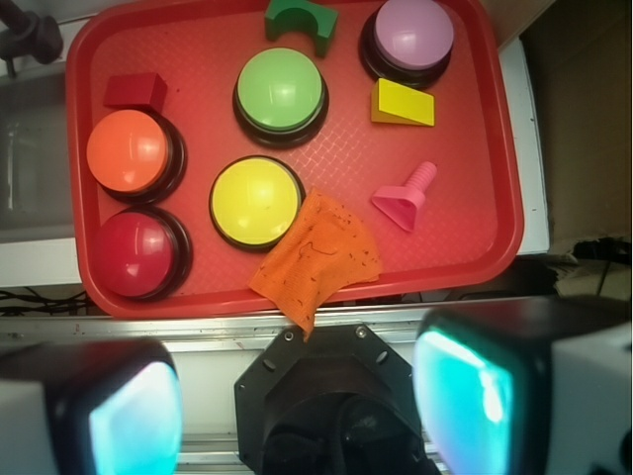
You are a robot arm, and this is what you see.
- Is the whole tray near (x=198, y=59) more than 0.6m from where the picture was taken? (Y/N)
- N.
